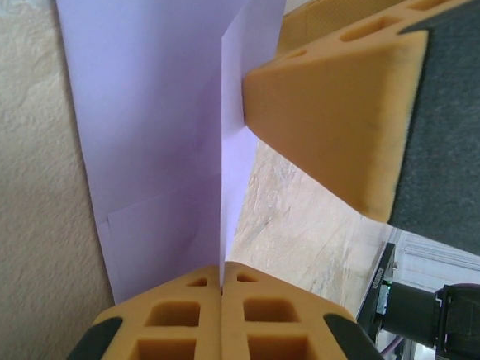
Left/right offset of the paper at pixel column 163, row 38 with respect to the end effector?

The TCP must translate sideways to align with the paper at pixel column 163, row 38, by 0.016 meters left.

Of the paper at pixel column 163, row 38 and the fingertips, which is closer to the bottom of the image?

The fingertips are nearer the bottom of the image than the paper at pixel column 163, row 38.

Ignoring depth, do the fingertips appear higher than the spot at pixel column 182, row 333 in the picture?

Yes.

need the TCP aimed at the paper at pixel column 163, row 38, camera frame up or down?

To point straight at the paper at pixel column 163, row 38, the robot's hand shifts in its camera picture up.

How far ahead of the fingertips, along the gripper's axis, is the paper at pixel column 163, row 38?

The approach depth from the fingertips to the paper at pixel column 163, row 38 is about 0.023 meters.

